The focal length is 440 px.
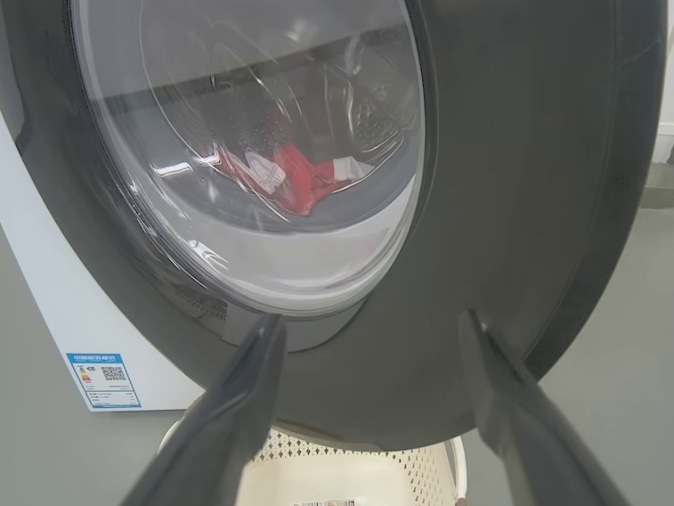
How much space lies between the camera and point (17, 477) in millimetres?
584

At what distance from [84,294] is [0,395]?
0.346 metres

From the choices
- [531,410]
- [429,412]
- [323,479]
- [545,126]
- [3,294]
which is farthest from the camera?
[3,294]

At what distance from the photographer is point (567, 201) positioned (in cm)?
16.3

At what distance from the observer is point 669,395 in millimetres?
693

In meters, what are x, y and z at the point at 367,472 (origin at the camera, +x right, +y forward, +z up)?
(0.043, 0.578, -0.306)

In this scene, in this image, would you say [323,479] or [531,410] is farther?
[323,479]

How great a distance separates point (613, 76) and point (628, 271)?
1094 millimetres

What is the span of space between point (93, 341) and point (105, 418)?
172mm

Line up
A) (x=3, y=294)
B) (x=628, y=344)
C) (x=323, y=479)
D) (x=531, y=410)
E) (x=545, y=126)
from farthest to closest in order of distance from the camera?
(x=3, y=294) > (x=628, y=344) > (x=323, y=479) > (x=545, y=126) > (x=531, y=410)

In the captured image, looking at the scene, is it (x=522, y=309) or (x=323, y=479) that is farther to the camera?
(x=323, y=479)

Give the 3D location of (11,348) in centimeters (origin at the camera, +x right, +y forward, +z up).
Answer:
(-58.3, 80.0, -17.3)

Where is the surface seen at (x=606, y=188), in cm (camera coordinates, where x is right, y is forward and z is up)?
(9.9, 15.1, 2.4)

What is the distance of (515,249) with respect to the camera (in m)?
0.184

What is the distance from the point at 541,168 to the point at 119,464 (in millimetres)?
663

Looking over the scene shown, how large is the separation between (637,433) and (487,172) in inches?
26.99

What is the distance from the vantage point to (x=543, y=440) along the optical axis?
0.210 ft

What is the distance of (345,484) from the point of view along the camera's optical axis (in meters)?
0.566

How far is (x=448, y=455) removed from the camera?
44.2 cm

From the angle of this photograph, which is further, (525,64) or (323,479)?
(323,479)

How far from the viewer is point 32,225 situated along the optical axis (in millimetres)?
485

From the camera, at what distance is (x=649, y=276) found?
1.017m

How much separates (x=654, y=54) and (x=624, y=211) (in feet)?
0.173
